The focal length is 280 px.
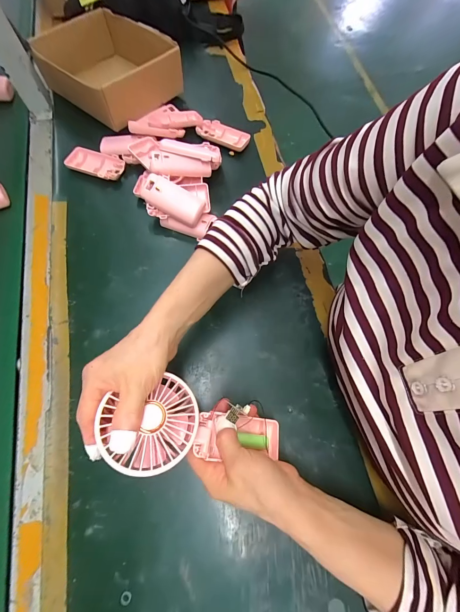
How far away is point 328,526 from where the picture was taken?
230 millimetres

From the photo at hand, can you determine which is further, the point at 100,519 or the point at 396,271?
the point at 100,519

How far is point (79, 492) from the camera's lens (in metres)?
0.301

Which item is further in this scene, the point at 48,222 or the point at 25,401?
the point at 48,222

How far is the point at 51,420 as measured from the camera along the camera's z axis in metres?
0.323

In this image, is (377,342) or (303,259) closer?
(377,342)

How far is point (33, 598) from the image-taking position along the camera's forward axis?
0.266 m

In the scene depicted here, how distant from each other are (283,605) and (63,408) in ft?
1.019

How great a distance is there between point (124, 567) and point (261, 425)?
0.197m

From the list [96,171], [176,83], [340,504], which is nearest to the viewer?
[340,504]

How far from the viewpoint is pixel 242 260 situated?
1.012ft

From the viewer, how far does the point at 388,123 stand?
220 millimetres

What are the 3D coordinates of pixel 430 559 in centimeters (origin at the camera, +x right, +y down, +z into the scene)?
(17.4, 22.1, 24.1)

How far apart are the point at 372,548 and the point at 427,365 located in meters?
0.164

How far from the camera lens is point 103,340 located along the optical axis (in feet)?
1.197

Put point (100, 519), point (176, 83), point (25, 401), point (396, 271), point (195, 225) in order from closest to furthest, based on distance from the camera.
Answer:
point (396, 271) < point (100, 519) < point (25, 401) < point (195, 225) < point (176, 83)

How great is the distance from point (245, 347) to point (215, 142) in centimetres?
37.4

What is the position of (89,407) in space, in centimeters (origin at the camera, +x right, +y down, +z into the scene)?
(-12.0, 8.7, 23.7)

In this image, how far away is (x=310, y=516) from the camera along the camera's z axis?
0.229 metres

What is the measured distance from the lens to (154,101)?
560mm

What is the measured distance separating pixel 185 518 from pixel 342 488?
0.178 metres

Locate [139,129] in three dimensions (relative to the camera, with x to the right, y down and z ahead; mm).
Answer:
(-158, -307, 480)

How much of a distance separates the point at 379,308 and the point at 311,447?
19.0cm
